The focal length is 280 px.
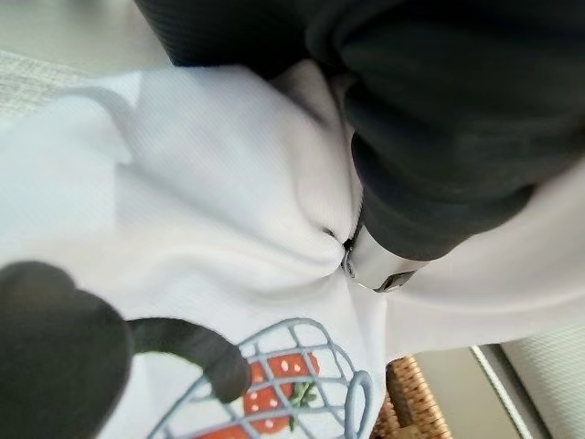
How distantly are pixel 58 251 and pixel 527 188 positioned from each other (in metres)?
0.128

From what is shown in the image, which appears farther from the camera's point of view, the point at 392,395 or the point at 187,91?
the point at 392,395

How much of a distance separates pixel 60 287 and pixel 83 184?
0.030 meters

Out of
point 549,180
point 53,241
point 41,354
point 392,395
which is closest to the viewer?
point 41,354

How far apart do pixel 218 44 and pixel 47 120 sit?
0.053 meters

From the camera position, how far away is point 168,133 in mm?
84

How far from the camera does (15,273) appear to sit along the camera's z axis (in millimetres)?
65

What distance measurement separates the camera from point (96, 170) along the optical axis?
0.081 metres

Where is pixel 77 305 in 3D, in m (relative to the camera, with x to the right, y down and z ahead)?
(-0.053, 0.017, 0.069)

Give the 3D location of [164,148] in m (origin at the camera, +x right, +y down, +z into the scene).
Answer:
(-0.039, -0.025, 0.085)

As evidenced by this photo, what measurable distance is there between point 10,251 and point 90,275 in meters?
0.020

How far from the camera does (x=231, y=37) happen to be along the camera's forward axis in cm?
7.0

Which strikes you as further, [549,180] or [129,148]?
[549,180]

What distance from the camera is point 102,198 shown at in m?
0.082

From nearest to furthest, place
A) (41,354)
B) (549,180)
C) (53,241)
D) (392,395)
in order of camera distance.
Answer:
(41,354), (53,241), (549,180), (392,395)

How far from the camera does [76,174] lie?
80mm

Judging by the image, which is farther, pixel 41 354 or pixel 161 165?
pixel 161 165

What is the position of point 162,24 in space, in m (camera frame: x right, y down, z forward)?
(-0.030, -0.047, 0.064)

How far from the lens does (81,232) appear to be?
0.270ft

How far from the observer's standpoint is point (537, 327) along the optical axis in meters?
0.123

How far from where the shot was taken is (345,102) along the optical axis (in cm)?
6.2

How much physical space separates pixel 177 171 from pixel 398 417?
25.6 centimetres
